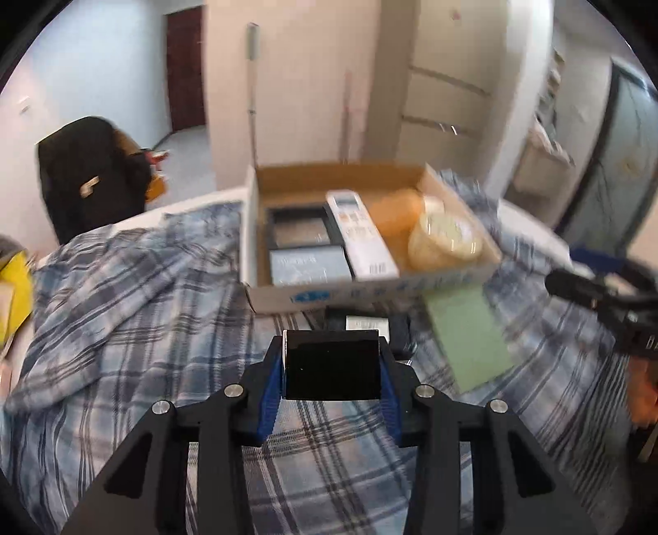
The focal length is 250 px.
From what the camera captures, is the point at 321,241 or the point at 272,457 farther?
the point at 321,241

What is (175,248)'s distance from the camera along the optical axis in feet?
0.770

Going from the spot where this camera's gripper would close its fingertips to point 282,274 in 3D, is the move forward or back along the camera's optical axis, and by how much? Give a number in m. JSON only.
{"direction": "forward", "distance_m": 0.069}

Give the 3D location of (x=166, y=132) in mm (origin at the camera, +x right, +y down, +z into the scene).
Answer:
(-2514, -2237, 2818)

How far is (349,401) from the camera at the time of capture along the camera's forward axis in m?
0.157

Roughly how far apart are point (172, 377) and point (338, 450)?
4.96 inches

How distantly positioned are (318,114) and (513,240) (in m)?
1.384

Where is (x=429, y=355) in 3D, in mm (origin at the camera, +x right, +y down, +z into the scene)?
(81, 62, 186)

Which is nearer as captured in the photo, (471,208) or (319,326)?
(319,326)

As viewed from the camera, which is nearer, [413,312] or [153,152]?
[413,312]

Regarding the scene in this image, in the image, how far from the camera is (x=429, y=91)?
84.0 centimetres

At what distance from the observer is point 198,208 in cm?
28.7

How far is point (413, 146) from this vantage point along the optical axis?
1.056 m

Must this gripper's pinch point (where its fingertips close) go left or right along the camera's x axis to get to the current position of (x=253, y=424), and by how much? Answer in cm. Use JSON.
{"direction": "left", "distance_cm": 2.2}

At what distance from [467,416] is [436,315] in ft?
0.481

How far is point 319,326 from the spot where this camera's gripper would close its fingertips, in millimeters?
63

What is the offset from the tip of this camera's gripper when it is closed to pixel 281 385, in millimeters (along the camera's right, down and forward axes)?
(-20, 11, -32)

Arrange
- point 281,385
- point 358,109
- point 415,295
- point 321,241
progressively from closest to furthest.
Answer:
point 281,385 < point 415,295 < point 321,241 < point 358,109

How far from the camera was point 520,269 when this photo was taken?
0.833 feet

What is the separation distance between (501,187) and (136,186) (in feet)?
7.407

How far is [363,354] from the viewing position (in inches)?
4.00

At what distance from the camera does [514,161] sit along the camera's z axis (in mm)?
1257

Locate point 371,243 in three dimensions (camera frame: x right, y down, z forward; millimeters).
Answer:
(41, -34, 241)

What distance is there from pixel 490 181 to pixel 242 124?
5.277ft

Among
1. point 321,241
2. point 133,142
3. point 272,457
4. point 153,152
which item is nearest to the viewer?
point 272,457

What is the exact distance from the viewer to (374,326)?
181mm

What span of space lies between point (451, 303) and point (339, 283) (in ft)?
0.353
